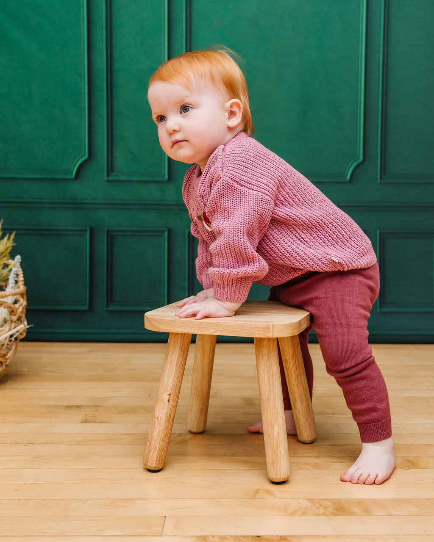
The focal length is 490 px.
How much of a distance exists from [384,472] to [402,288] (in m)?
1.45

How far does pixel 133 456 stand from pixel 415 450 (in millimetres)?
590

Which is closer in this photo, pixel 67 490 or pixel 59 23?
pixel 67 490

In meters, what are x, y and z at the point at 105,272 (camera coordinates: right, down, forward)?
(-0.50, 0.00, 2.20)

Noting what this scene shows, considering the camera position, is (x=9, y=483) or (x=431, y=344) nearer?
(x=9, y=483)

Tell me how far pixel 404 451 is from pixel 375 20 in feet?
6.09

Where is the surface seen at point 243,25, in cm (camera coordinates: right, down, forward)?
(11, -107, 213)

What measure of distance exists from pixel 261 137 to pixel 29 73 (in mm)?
1056

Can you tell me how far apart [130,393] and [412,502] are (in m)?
0.84

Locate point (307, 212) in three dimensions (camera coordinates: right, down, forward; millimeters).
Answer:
(177, -115, 969)

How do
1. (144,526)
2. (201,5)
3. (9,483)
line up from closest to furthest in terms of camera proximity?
(144,526)
(9,483)
(201,5)

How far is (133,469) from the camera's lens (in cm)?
95

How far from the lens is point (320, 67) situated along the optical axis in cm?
215

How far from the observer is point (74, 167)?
7.14 ft

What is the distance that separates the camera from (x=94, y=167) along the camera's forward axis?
2.19 metres

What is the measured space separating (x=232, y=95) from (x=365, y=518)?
79 centimetres

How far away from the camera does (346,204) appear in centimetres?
220

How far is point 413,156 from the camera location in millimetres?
2195

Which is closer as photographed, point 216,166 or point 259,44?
point 216,166

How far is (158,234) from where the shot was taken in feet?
7.23

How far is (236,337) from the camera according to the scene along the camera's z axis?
2195mm

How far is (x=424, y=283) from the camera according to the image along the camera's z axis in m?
2.23

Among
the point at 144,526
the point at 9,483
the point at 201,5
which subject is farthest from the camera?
the point at 201,5
